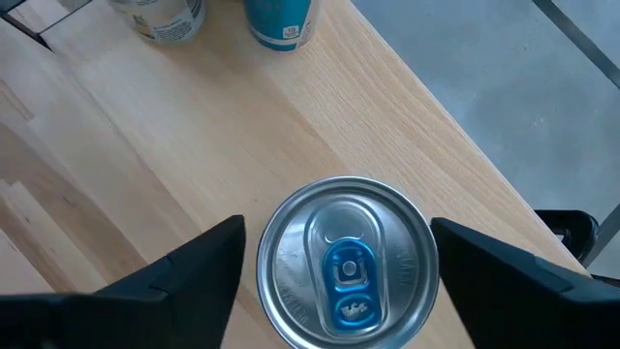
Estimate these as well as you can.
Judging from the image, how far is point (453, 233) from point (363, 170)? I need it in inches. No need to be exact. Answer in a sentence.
I'd say 6in.
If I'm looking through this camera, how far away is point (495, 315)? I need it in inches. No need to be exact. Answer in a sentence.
That's 3in.
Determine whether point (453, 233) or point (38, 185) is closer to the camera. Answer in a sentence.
Point (453, 233) is closer to the camera.
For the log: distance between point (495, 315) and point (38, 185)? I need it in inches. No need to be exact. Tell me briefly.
Estimated: 17in.
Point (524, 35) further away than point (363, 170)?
yep
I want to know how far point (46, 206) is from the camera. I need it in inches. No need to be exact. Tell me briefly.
Somewhere near 13in.
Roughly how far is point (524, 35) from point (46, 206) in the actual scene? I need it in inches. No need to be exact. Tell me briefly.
Roughly 67in.
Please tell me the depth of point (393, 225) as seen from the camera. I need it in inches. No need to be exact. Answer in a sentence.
It's about 4in away.
